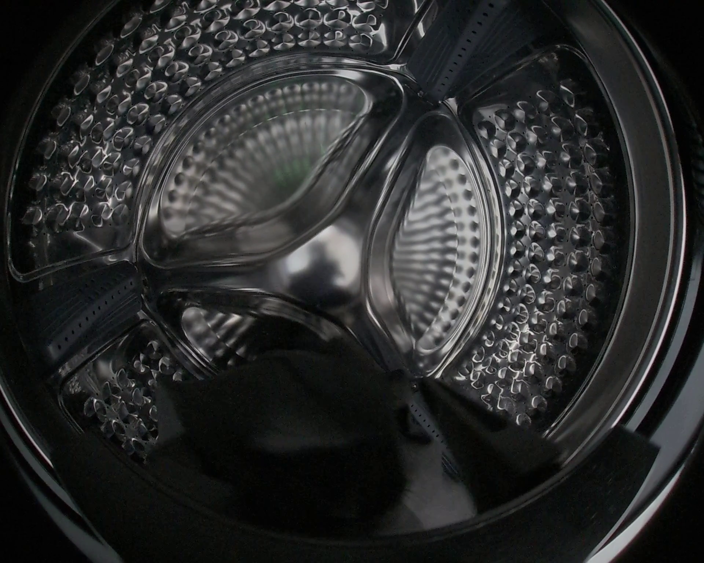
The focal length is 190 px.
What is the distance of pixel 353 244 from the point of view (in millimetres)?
176

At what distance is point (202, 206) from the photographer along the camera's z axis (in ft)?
0.594

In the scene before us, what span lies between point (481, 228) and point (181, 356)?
1.549 feet

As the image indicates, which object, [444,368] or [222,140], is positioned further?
[444,368]

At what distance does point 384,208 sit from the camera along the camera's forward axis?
0.183 m

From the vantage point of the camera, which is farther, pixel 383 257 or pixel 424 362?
pixel 424 362

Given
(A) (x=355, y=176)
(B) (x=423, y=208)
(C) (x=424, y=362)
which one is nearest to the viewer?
(A) (x=355, y=176)

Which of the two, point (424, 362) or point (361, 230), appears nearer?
point (361, 230)

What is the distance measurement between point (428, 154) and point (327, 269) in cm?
18.7

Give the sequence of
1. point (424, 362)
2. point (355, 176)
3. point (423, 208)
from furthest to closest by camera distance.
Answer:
point (424, 362), point (423, 208), point (355, 176)

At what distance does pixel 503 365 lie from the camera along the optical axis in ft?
0.660

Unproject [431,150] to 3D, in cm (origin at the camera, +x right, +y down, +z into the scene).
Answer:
(10.0, -16.2, 19.8)

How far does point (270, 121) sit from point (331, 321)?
0.823ft

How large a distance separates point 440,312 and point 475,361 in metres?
0.096

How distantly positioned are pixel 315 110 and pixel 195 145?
0.513ft

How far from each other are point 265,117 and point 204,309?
0.842 ft

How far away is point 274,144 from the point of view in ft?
0.600

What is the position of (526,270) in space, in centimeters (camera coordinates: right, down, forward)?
(23.2, -1.3, 19.6)

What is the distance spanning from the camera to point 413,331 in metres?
0.252

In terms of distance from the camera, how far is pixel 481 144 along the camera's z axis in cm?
19.0

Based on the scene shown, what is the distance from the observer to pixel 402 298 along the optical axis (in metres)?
0.227

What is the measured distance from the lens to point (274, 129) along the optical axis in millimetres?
181

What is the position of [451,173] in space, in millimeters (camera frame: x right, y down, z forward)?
(133, -142, 215)
